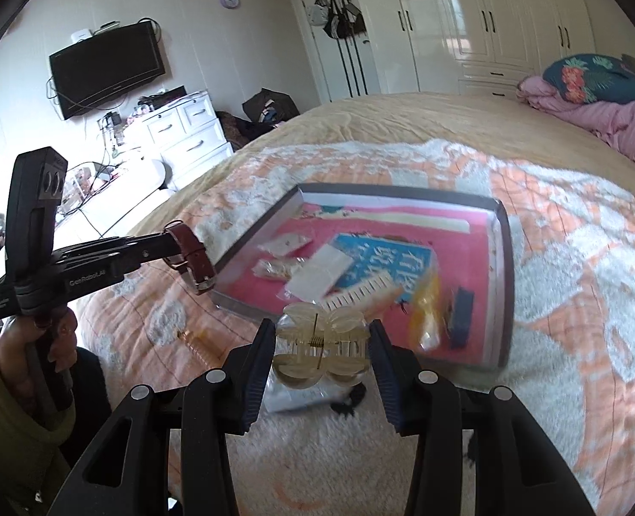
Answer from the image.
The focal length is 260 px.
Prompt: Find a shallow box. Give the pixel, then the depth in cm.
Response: [505, 279], 20 centimetres

